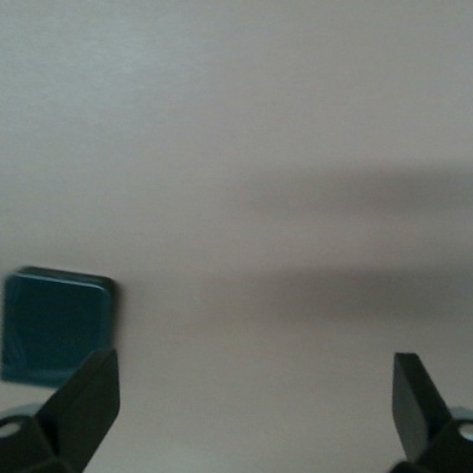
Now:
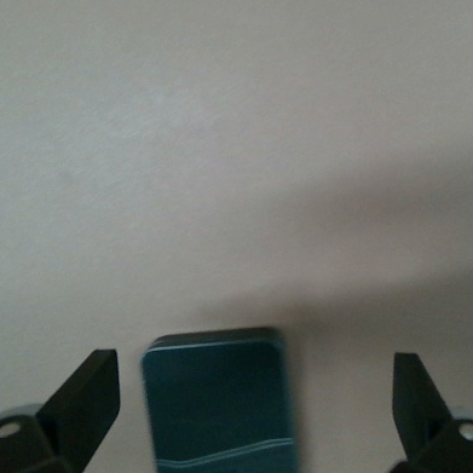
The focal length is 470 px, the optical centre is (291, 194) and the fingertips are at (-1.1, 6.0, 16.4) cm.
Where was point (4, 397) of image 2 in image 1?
out of view
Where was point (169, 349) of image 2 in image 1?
[30, 277]
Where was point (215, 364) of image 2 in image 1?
[60, 296]
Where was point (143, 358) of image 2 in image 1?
[6, 280]
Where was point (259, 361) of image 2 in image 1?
[89, 301]
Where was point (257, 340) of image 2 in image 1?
[94, 286]
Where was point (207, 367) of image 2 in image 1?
[53, 297]
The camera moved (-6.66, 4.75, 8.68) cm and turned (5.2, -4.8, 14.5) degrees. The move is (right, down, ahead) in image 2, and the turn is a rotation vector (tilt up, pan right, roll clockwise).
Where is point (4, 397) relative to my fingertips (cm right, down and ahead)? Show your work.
In image 1: out of view, so can't triangulate
Depth by eye ≈ 25.2 cm
Right of the camera ≈ -15.6 cm
Down from the camera ≈ 11.1 cm
Offset = (right, down, depth) - fingertips = (-15.6, 11.1, 25.2) - (-1.1, 6.0, 16.4) = (-14.5, 5.1, 8.8) cm
Is that point where the fingertips would close? no
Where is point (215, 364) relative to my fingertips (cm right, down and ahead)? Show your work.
In image 1: (60, 296)
Lens distortion: small
With the camera's turn undone = (60, 296) rotated by (-5.2, 4.8, -14.5) degrees = (138, 387)
Shift in x = 138 - 215 = -77 px
Pixels from centre = 138 - 291 = -153 px
Depth = (focal length * move right - pixels from centre * move ahead) / shift = (470 * (-6.66) - (-153) * 8.68) / (-77) = (-3130.2 - (-1328.04)) / (-77) = -1802.16 / (-77) = 23.4 cm
Right of the camera = (x - centre x) * depth / focal length = (215 - 291) * 23.4 / 470 = -3.8 cm
Down from the camera = (y - centre y) * depth / focal length = (364 - 194) * 23.4 / 470 = 8.5 cm
Offset = (right, down, depth) - fingertips = (-3.8, 8.5, 23.4) - (-1.1, 6.0, 16.4) = (-2.7, 2.5, 7.0) cm
Is that point where the fingertips would close? no
